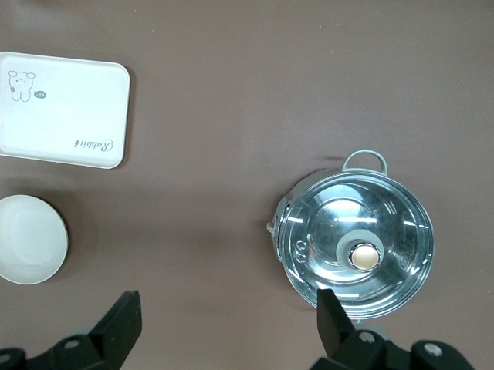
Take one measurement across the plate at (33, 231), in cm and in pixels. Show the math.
Real size ≈ 19.2 cm
Edge pixels: (33, 196), (33, 283)
Size in the image = 283 − 196 = 87 px
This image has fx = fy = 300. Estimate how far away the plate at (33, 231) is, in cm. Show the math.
Depth = focal length × real size ÷ size in the image = 300 × 19.2 ÷ 87 = 66.2 cm
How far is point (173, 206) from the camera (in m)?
0.634
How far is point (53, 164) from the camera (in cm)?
65.0
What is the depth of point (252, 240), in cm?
62.4
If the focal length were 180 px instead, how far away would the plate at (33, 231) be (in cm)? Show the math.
Depth = focal length × real size ÷ size in the image = 180 × 19.2 ÷ 87 = 39.7 cm
